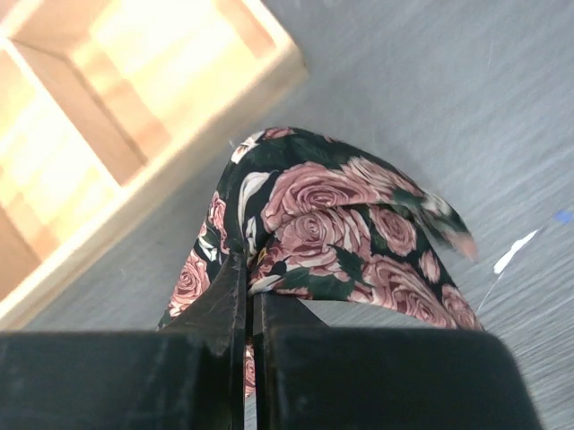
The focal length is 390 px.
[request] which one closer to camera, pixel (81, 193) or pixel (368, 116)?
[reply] Pixel (368, 116)
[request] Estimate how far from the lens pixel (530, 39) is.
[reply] 199 millimetres
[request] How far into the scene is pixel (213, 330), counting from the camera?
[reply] 78 millimetres
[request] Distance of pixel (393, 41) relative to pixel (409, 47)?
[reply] 9 millimetres
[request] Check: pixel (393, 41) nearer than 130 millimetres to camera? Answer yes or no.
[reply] No
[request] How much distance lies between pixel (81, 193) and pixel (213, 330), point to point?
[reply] 212 millimetres
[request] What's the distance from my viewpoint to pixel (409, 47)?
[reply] 208 millimetres
